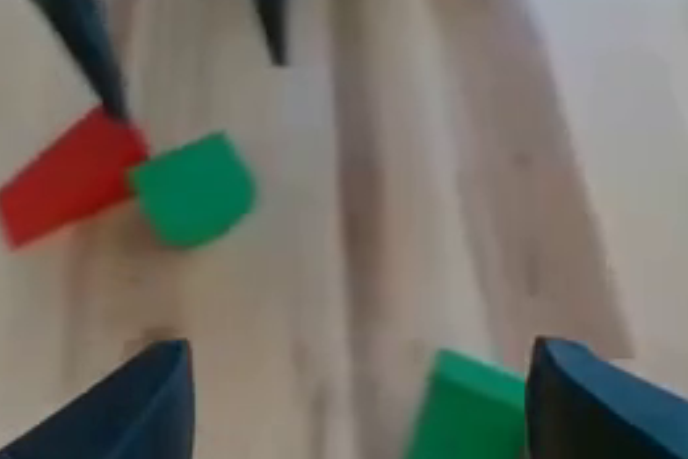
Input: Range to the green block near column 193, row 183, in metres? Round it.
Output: 0.30 m
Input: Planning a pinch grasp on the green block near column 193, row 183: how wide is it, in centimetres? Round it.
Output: 4 cm
